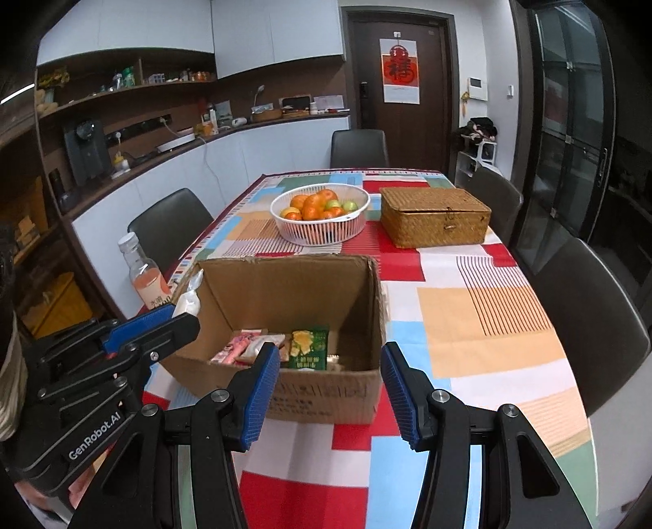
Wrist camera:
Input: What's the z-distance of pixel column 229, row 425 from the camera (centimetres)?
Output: 6.3 centimetres.
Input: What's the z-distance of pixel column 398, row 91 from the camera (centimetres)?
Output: 173.1 centimetres.
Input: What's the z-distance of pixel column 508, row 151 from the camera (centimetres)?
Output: 136.8 centimetres.
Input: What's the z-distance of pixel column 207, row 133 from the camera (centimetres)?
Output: 142.1 centimetres.
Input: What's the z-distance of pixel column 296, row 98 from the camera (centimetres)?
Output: 169.4 centimetres.
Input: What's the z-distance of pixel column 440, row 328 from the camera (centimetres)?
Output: 37.1 centimetres.
